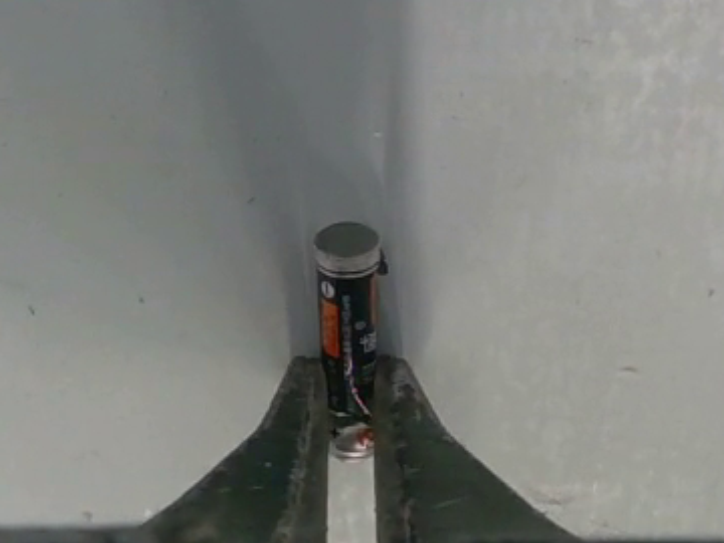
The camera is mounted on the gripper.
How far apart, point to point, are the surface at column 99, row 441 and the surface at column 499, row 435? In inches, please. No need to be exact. distance from the surface at column 99, row 441 to the surface at column 499, row 435 is roughly 3 inches
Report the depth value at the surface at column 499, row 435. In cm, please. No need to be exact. The surface at column 499, row 435 has a depth from the camera of 16 centimeters.
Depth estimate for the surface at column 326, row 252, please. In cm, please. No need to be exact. The surface at column 326, row 252 lies at roughly 13 centimeters from the camera.
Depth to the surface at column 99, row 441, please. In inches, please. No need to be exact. The estimated depth of the surface at column 99, row 441 from the camera is 6 inches.
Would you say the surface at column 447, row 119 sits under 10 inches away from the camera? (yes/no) yes
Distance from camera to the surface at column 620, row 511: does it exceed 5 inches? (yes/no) yes
